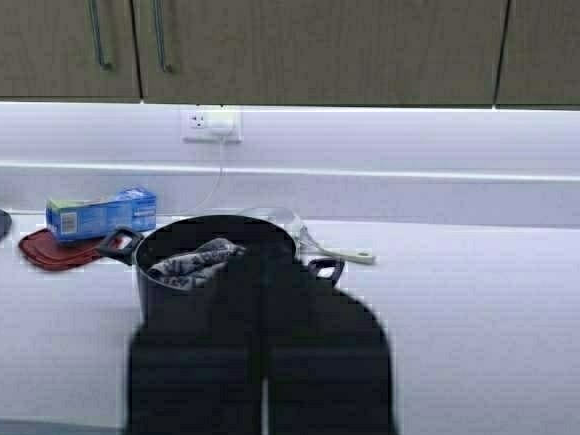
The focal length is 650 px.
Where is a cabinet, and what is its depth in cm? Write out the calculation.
Position in the image: (241, 45)
Endpoints: (140, 52), (499, 52)
Span in the image = 499 - 140 = 359 px
True span ≈ 41.5 cm
Depth = focal length * true span / span in the image = 650 * 41.5 / 359 = 75.1 cm
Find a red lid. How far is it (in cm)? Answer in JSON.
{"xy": [56, 251], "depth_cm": 105.4}
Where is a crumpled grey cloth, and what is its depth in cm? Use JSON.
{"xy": [195, 262], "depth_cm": 88.1}
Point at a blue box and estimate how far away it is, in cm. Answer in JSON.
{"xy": [101, 214], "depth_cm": 108.2}
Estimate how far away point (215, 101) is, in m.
0.778
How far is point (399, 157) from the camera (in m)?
1.116
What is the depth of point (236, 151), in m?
1.136
